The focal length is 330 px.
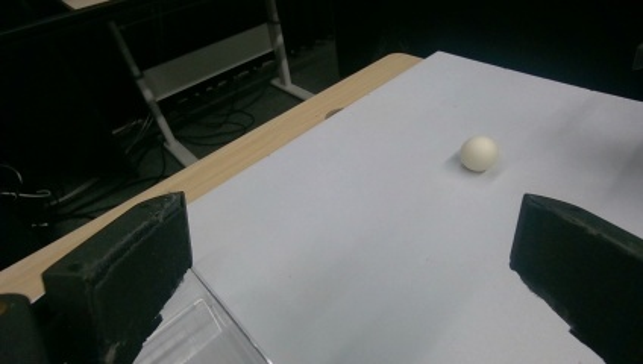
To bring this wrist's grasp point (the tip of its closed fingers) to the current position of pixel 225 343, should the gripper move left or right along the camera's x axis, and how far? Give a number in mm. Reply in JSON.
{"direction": "left", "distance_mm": 90}

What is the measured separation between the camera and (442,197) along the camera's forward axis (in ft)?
1.189

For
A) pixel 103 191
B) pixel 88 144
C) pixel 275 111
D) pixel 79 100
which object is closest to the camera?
pixel 79 100

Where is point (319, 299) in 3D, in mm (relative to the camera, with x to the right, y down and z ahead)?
(-2, 105, 293)

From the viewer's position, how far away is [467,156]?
36.7cm

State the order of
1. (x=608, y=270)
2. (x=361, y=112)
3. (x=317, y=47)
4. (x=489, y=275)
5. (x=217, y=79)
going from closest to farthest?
(x=608, y=270) → (x=489, y=275) → (x=361, y=112) → (x=217, y=79) → (x=317, y=47)

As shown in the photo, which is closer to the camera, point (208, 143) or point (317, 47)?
point (208, 143)

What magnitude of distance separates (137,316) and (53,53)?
130.0 cm

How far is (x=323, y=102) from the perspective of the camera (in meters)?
0.575

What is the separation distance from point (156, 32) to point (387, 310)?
175.5 centimetres

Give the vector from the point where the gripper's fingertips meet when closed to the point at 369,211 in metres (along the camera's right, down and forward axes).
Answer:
(0.042, 0.025, 0.246)

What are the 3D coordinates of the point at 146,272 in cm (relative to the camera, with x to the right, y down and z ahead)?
(-3.6, 1.9, 6.7)

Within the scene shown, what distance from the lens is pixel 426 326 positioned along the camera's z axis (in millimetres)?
266

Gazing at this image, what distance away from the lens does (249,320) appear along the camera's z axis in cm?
28.6

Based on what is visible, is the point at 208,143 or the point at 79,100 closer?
the point at 79,100

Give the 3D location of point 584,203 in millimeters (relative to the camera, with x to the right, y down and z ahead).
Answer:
(270, 23, 336)

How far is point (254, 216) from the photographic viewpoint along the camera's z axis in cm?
37.2

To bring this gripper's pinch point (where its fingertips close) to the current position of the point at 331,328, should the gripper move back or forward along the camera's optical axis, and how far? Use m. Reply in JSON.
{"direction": "forward", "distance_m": 0.160}

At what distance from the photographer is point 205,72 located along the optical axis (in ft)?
5.432

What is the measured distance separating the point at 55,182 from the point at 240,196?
4.391ft

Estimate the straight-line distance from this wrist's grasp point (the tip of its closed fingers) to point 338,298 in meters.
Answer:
0.203

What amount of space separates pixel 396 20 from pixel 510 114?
0.829 metres

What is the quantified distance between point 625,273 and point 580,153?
0.414 meters

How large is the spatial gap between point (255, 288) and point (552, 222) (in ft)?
0.908

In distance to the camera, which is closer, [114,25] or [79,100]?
[79,100]

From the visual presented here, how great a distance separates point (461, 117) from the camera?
0.463 meters

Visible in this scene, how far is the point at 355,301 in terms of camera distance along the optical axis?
0.288m
